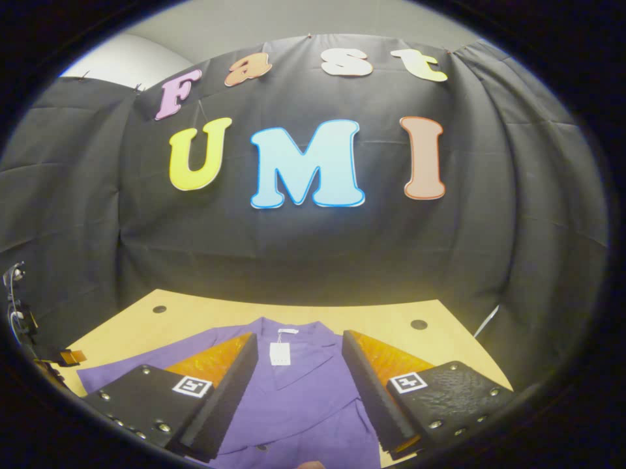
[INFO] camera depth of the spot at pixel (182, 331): 424 mm.
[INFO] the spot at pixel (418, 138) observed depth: 528 mm.
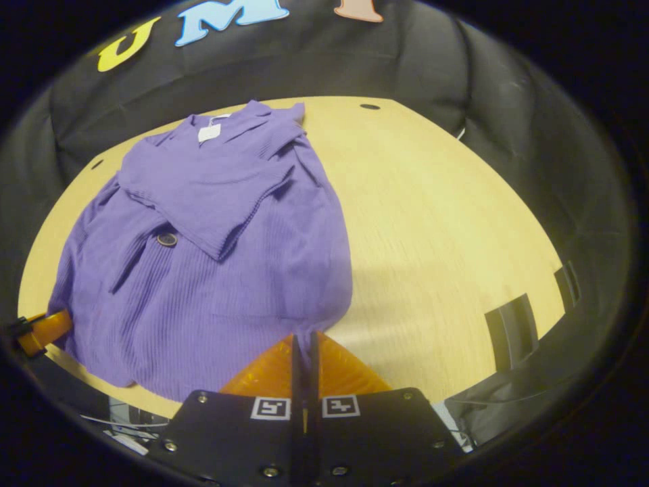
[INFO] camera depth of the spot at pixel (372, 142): 307 mm.
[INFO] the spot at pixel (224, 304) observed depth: 134 mm.
